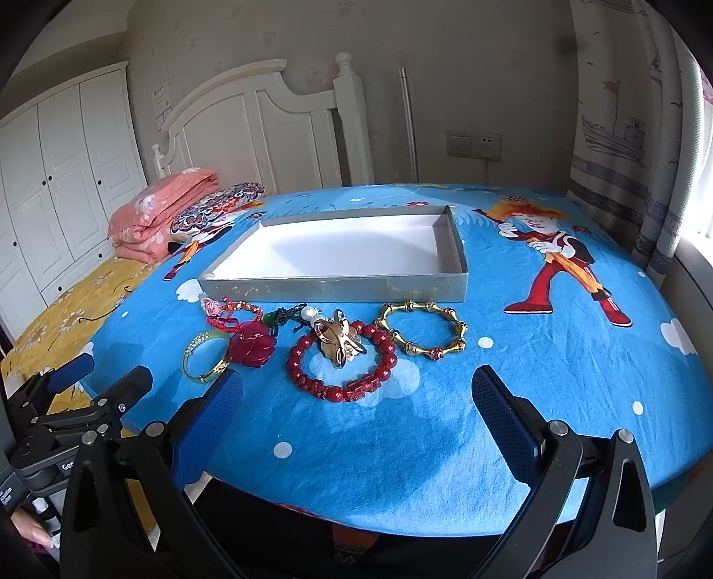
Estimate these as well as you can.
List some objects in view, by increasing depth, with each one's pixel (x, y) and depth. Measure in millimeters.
- red bead bracelet: [356, 389]; 176 mm
- gold bracelet: [458, 345]; 194 mm
- dark red flower: [252, 344]; 210 mm
- gold bracelet: [206, 336]; 253 mm
- red braided bracelet: [220, 316]; 277 mm
- shallow gray box: [398, 254]; 322 mm
- white wall socket: [475, 144]; 715 mm
- folded pink blanket: [140, 219]; 868 mm
- folded pink blanket: [153, 250]; 936 mm
- white wooden headboard: [244, 123]; 955 mm

